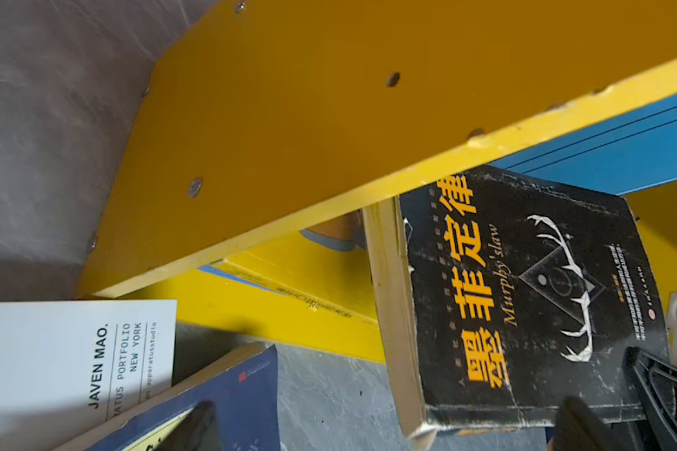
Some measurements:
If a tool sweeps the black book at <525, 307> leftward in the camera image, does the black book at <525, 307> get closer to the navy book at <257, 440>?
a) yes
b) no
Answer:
a) yes
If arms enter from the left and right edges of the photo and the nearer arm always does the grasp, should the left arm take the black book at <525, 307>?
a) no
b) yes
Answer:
a) no
